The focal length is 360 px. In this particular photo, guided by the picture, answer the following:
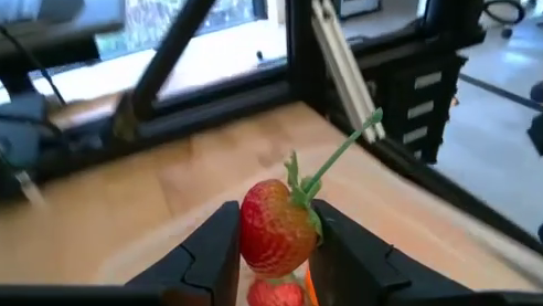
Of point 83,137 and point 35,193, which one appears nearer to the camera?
point 35,193

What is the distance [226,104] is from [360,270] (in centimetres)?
33.3

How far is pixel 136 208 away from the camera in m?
0.294

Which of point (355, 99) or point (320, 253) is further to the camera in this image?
point (355, 99)

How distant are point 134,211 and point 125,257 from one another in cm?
4.7

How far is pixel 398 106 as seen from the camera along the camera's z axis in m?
0.487

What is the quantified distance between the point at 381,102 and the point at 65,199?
38.6cm

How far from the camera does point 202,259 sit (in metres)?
0.067

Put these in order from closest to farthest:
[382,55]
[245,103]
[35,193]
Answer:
[35,193], [245,103], [382,55]

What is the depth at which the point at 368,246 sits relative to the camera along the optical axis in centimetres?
7.6

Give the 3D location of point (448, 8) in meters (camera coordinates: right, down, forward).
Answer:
(0.229, -0.188, 0.482)

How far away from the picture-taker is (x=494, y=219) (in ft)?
0.848

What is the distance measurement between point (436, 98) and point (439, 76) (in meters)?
0.033

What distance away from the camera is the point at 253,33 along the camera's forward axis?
2684mm

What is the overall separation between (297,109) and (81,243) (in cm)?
25.3

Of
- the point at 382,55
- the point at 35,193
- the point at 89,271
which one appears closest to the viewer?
the point at 89,271

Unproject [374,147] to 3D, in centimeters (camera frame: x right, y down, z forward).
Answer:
(9.4, -0.5, 33.7)

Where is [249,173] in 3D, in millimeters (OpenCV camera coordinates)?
(-20, 19, 320)

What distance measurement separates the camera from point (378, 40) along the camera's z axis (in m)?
0.480

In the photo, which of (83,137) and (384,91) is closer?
(83,137)

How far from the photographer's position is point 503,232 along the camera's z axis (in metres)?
0.251

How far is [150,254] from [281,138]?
0.170 meters

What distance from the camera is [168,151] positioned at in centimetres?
35.6
